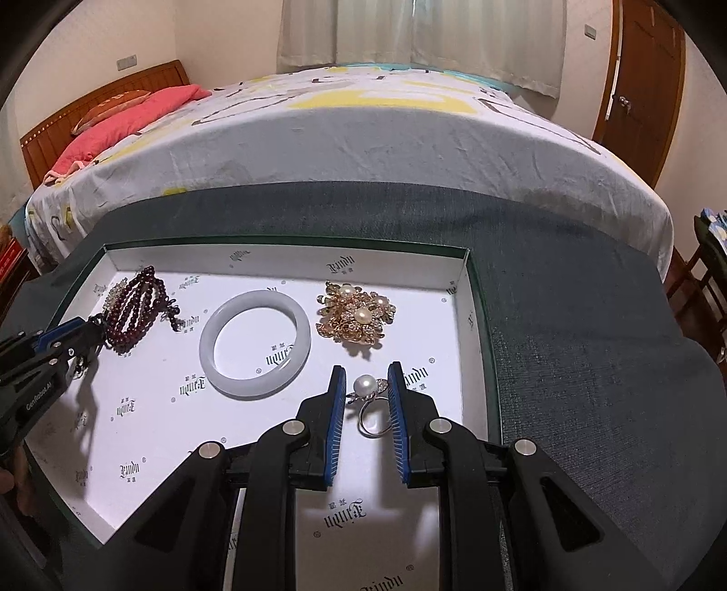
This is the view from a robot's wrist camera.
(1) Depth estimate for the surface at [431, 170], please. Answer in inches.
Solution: 11.3 in.
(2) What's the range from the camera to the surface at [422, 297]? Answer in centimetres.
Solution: 17.2 cm.
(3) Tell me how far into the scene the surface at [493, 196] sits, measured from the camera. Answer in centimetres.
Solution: 28.0 cm.
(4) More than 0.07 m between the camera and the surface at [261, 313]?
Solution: Yes.
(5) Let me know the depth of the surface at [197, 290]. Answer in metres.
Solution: 0.179 m.
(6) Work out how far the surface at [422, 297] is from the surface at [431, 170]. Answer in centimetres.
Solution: 19.1 cm.
